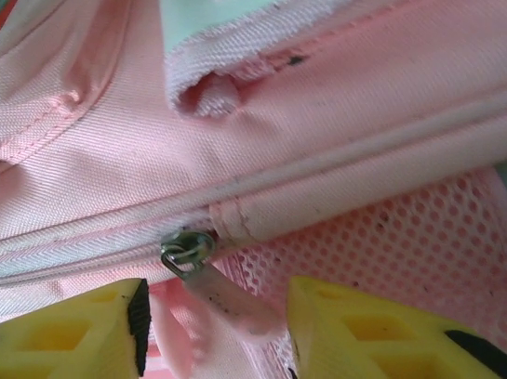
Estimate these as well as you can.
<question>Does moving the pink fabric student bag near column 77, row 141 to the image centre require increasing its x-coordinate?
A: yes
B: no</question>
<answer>A</answer>
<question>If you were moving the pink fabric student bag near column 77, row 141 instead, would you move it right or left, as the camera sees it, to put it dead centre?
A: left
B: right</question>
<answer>B</answer>
